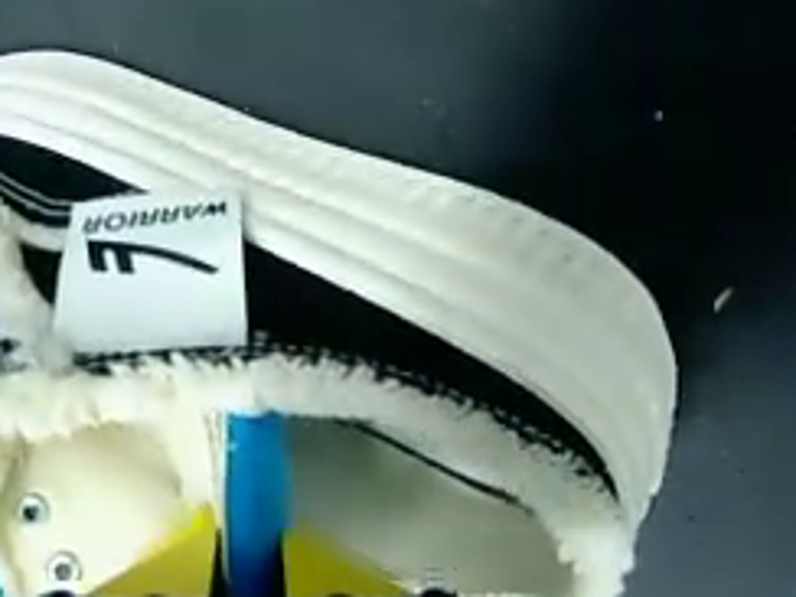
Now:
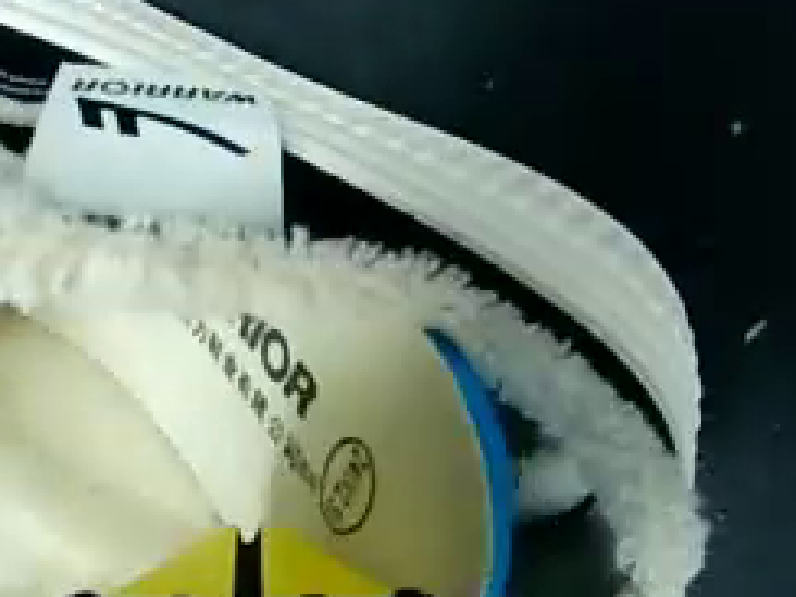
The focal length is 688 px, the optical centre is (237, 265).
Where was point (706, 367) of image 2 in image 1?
[684, 326]
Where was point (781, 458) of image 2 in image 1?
[778, 402]
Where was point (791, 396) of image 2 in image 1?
[774, 346]
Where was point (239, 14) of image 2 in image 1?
[220, 72]
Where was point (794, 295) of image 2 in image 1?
[757, 253]
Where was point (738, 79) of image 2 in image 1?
[657, 57]
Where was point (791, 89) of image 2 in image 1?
[714, 56]
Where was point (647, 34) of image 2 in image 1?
[559, 31]
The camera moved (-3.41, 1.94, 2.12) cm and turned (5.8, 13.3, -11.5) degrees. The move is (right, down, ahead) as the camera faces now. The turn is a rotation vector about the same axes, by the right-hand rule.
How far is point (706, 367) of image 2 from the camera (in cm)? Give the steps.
Match in image 1: (684, 326)
Lens distortion: too large to triangulate
Depth by eye ~ 10.6 cm
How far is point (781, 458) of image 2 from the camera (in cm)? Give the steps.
Match in image 1: (778, 402)
Lens distortion: too large to triangulate
Depth by eye ~ 10.1 cm
